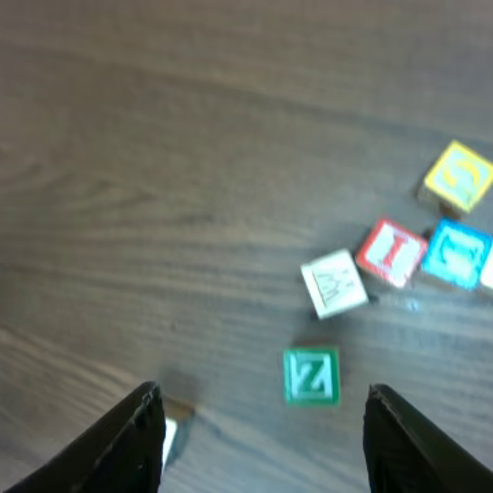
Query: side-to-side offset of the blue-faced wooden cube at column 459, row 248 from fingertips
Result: right: 10.5 centimetres
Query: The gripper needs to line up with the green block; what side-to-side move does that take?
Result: right: 2.6 centimetres
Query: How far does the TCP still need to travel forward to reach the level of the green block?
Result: 12.3 centimetres
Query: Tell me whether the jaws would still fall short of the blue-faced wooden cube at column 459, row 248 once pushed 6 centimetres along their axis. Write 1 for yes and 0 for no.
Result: 1
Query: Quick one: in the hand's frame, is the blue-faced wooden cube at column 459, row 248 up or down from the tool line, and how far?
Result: down: 2.9 centimetres
